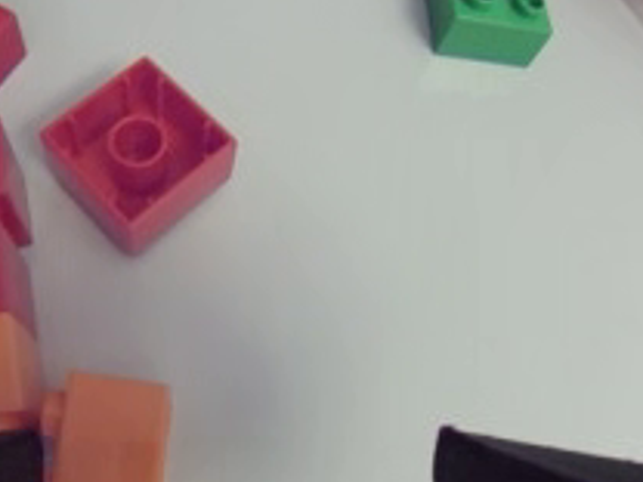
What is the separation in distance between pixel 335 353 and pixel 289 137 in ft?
0.190

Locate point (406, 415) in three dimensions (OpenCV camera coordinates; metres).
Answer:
(0.021, 0.041, 0.163)

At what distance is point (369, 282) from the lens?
0.173 m

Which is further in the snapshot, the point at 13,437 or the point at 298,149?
the point at 298,149

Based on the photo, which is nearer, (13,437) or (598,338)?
(13,437)

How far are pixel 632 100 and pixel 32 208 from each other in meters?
0.186

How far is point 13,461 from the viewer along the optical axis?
0.318 ft

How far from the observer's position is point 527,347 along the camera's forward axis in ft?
0.578

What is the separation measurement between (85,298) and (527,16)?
0.143 metres

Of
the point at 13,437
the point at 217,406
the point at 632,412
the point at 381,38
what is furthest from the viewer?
the point at 381,38

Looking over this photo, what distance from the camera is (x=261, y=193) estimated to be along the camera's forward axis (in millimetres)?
176

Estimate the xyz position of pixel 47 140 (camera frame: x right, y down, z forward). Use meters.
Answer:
(-0.060, -0.023, 0.145)

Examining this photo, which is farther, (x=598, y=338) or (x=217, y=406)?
(x=598, y=338)

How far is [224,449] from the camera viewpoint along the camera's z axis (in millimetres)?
152

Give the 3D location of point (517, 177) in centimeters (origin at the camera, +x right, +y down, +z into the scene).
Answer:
(5.6, -1.8, 19.4)

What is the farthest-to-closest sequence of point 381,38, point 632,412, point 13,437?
point 381,38, point 632,412, point 13,437

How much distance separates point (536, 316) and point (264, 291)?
0.237 feet

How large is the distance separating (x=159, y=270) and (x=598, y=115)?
142 millimetres

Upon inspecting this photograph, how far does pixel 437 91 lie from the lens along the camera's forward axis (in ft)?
0.650

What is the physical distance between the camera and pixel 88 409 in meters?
0.119

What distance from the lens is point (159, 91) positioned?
0.518 feet

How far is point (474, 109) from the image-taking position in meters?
0.199

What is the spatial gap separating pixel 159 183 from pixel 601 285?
0.122m
